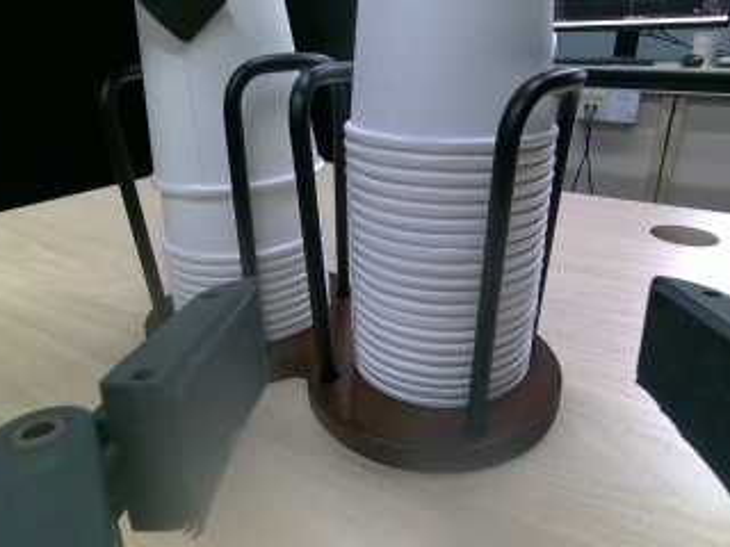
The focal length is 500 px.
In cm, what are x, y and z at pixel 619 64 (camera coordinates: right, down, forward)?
(80.8, -66.5, 150.1)

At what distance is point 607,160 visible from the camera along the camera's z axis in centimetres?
152.1

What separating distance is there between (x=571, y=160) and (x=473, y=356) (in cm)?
160.3

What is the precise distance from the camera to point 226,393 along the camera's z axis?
88 mm

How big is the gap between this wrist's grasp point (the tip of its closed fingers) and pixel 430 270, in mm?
49

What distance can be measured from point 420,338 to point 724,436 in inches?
4.58

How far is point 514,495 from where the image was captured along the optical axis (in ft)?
0.521

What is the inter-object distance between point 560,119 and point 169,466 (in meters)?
0.164

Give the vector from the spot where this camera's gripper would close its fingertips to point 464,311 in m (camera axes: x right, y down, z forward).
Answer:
(0.015, 0.006, 0.054)

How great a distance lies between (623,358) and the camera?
0.224m

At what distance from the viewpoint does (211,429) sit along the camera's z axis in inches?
3.21

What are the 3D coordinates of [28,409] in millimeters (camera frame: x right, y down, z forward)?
(-137, 56, 215)

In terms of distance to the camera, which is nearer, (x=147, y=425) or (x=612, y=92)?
(x=147, y=425)

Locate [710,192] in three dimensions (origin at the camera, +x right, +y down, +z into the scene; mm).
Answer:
(1021, -240, 1371)

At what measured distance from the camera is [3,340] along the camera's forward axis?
0.880 ft

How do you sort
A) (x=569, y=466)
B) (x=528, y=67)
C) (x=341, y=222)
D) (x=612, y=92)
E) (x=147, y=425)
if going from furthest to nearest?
(x=612, y=92) → (x=341, y=222) → (x=569, y=466) → (x=528, y=67) → (x=147, y=425)

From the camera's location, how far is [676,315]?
66 mm

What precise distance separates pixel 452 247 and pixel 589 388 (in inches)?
4.10

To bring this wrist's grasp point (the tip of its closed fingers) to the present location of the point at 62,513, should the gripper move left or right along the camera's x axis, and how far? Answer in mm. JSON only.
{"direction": "left", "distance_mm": 50}

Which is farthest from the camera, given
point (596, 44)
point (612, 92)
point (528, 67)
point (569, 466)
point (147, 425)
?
point (596, 44)

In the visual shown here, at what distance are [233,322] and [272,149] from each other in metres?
0.131

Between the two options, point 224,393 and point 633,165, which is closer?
point 224,393

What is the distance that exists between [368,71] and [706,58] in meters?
1.774

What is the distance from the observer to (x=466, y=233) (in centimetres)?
15.4

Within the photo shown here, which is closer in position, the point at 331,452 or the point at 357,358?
the point at 331,452

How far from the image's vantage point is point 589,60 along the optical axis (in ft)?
5.668

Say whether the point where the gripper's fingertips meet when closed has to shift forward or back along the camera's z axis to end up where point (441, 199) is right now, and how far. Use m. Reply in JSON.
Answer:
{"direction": "forward", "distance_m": 0.038}
